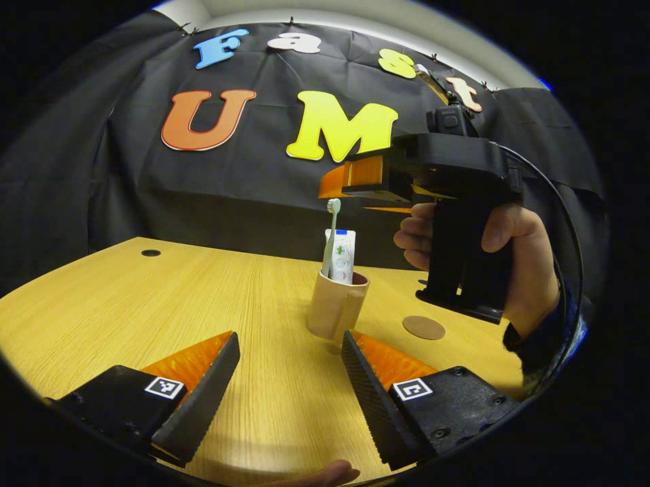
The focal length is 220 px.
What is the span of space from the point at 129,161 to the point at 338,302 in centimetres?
72.5

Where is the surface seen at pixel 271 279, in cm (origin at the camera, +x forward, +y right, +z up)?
(44.1, -11.3, -8.7)

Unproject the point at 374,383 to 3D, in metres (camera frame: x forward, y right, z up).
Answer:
(0.081, 0.027, -0.074)

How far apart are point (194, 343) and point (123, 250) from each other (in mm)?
404

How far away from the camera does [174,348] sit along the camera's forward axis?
163 millimetres

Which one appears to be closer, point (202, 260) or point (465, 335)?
point (465, 335)

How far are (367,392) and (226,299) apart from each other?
0.943ft

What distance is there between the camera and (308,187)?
0.596 metres

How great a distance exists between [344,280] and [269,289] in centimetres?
16.8

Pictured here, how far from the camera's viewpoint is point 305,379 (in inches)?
7.12

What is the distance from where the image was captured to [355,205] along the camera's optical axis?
0.637 metres

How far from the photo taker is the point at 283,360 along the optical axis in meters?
0.204

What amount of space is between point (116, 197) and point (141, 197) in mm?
110

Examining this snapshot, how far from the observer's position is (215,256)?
505 mm

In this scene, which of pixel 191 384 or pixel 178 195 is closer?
pixel 191 384

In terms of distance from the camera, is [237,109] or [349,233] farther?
[237,109]

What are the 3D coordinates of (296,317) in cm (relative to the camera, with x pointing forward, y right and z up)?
(30.9, -4.1, -12.8)

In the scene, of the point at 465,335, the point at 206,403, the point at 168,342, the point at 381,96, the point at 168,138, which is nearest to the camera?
the point at 206,403

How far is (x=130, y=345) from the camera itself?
132 millimetres

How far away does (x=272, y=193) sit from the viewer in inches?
22.56

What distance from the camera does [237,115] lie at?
504 mm

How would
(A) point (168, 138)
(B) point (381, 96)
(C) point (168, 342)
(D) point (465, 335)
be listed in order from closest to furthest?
(C) point (168, 342) → (D) point (465, 335) → (A) point (168, 138) → (B) point (381, 96)

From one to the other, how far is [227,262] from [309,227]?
261 millimetres
